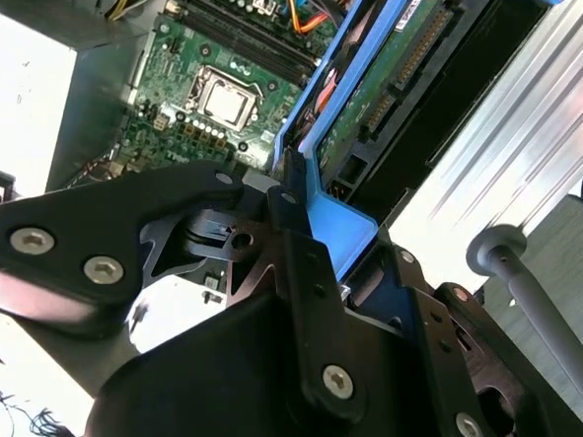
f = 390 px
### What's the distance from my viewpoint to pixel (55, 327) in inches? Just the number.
2.5

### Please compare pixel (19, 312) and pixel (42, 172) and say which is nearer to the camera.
pixel (19, 312)

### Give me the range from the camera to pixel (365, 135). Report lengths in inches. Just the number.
5.1

